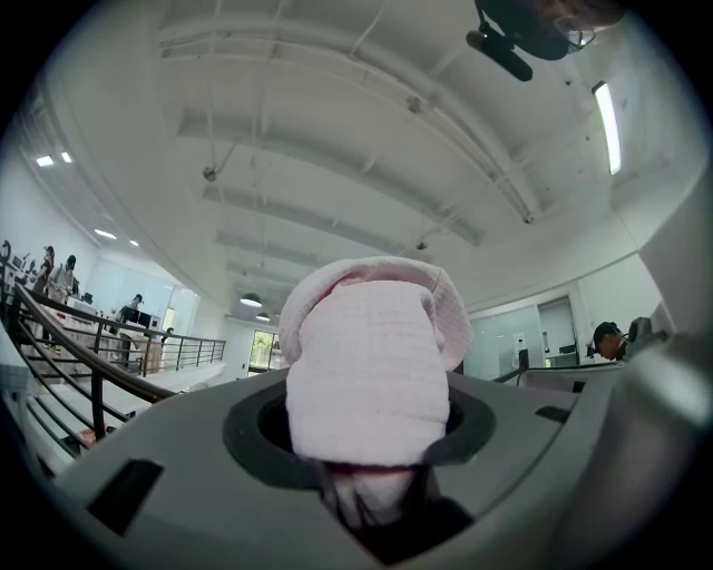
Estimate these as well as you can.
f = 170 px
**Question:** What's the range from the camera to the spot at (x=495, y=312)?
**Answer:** approx. 158.6 in

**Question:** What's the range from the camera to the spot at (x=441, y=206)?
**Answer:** approx. 102.3 in

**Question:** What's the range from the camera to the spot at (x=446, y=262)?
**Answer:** approx. 164.7 in

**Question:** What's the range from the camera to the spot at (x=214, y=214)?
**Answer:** approx. 110.2 in

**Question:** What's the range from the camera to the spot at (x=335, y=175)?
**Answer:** approx. 90.7 in

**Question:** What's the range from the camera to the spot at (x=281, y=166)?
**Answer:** approx. 84.2 in

